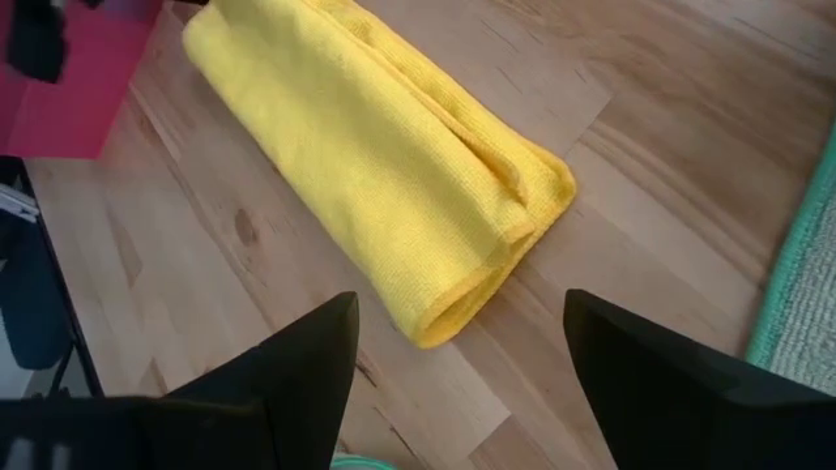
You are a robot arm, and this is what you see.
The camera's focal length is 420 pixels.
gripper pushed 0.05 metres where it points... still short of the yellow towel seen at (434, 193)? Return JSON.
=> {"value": true}
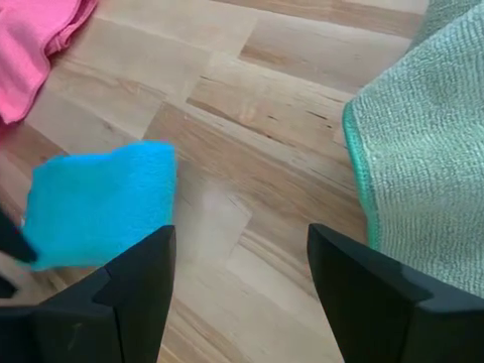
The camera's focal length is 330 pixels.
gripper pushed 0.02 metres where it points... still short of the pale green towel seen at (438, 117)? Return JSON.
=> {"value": true}
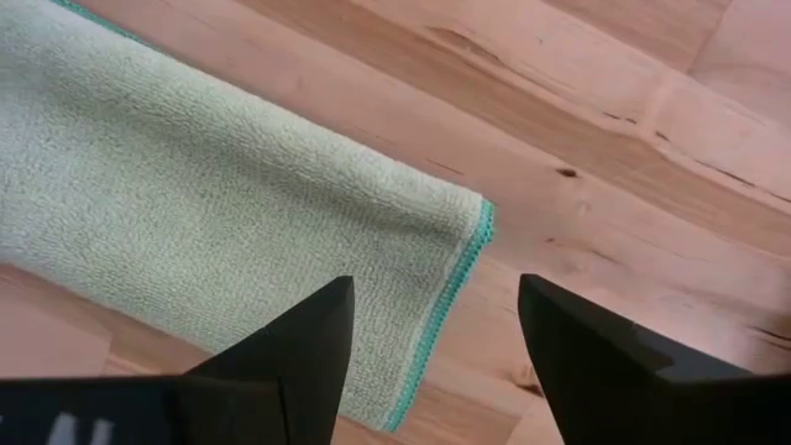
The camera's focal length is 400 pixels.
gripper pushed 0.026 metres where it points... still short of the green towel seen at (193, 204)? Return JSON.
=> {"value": true}
